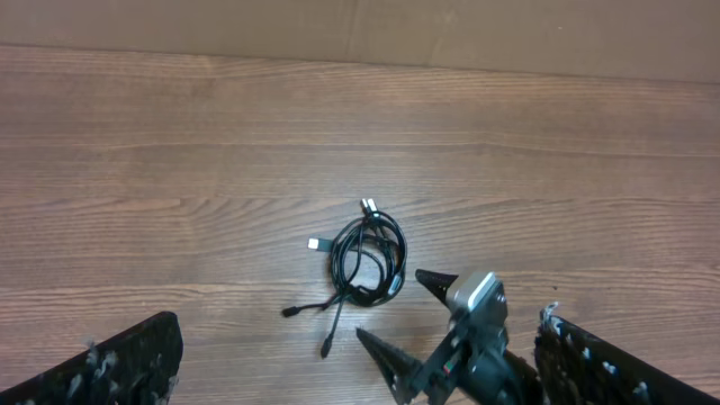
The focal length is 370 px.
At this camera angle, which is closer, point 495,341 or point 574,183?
point 495,341

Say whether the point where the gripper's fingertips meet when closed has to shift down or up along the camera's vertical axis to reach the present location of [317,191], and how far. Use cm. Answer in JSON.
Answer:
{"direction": "up", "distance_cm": 5.1}

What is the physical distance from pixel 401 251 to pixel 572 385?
1.538 feet

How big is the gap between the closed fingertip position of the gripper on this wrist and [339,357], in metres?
0.441

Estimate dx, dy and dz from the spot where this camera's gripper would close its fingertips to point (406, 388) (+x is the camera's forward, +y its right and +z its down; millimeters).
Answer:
(211, 39, 123)

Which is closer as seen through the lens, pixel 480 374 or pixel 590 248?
pixel 480 374

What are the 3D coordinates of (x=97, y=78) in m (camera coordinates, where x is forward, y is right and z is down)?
(0.570, -0.416, -0.197)

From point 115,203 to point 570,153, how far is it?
29.49 inches

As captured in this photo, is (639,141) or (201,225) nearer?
(201,225)

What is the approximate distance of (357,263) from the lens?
1.646ft

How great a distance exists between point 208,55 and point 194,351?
18.29 inches

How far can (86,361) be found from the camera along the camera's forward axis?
0.212 ft

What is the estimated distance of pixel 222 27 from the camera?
1.844ft

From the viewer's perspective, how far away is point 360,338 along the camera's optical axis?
0.372 meters

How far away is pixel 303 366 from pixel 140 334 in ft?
1.487

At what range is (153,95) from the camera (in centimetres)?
57.6

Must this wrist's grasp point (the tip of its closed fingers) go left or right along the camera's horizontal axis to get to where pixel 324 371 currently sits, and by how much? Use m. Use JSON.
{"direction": "left", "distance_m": 0.048}

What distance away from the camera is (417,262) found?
55.4cm

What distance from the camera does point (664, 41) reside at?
0.639 metres

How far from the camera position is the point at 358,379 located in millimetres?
493

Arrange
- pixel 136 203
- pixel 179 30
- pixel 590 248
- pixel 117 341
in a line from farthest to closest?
1. pixel 590 248
2. pixel 179 30
3. pixel 136 203
4. pixel 117 341

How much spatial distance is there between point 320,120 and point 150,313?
37.3 cm

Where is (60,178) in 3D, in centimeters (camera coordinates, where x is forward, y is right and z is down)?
(51.5, -42.9, -3.5)

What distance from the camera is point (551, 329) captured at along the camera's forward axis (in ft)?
0.285

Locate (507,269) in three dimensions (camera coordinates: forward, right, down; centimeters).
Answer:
(57.2, 23.0, 10.4)

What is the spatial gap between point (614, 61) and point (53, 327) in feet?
3.268

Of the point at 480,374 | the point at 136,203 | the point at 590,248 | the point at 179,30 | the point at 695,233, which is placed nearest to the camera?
the point at 480,374
